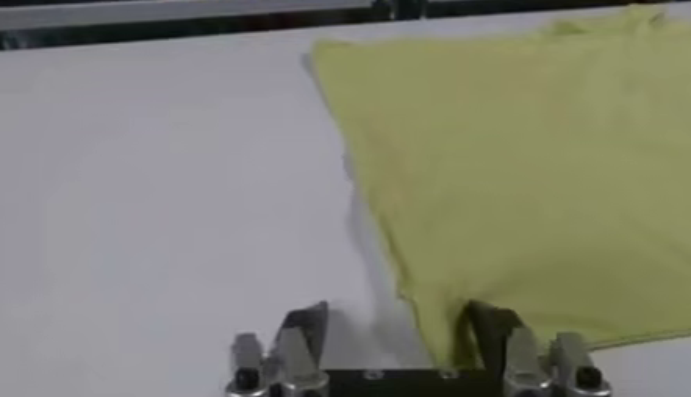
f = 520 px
Is the spot at column 521, row 58 less than 30cm from the camera? No.
Is the spot at column 560, row 2 further back in the scene than the spot at column 519, row 278? Yes.
Distance of the spot at column 64, row 346 from the lens? (Unit: centimetres) 23.7cm.
How far away from the viewer does the spot at column 504, row 150 sit? (Unit: centimetres) 35.9cm.
